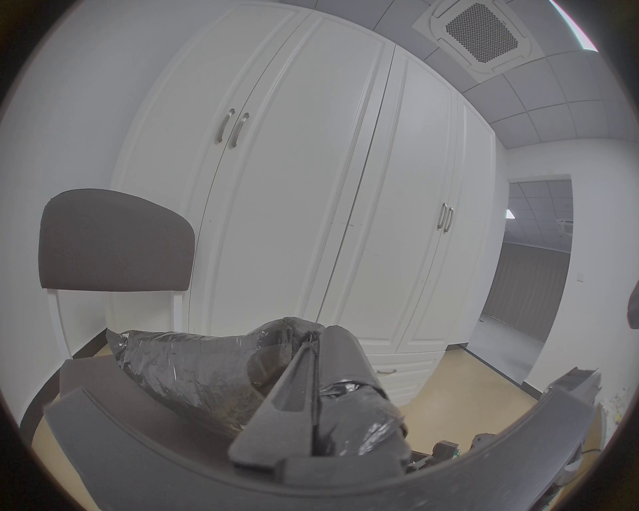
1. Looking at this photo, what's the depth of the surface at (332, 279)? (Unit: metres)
0.521
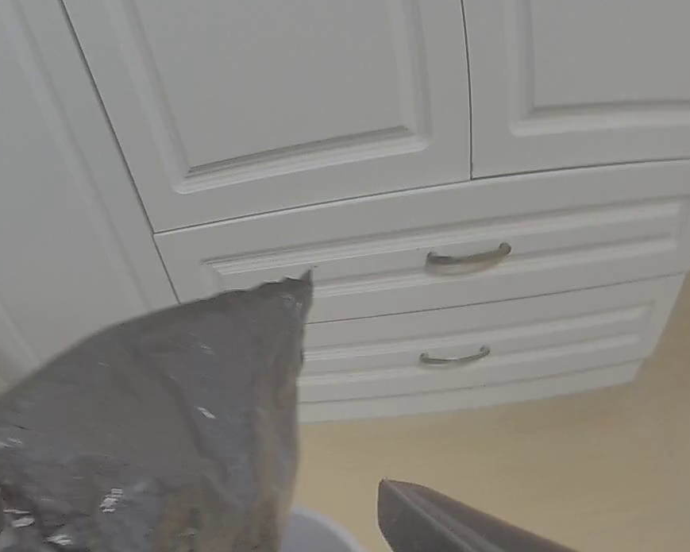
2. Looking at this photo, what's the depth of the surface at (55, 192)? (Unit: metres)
0.433
